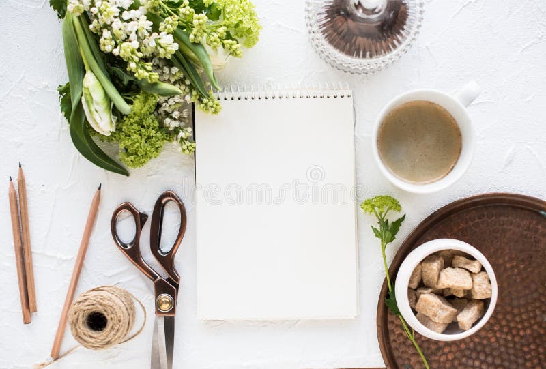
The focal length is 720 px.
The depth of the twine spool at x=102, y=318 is 64.7 centimeters.
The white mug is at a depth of 63.2 centimeters.
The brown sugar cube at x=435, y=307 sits 62.3 centimeters from the camera.
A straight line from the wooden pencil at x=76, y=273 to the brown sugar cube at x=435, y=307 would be 33.2 centimeters long.
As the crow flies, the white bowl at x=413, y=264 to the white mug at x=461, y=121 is 13.3 centimeters.
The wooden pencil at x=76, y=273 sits 67.7 centimeters from the camera.
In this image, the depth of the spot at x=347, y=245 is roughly 67.1 centimeters.
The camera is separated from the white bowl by 62.8 centimeters.
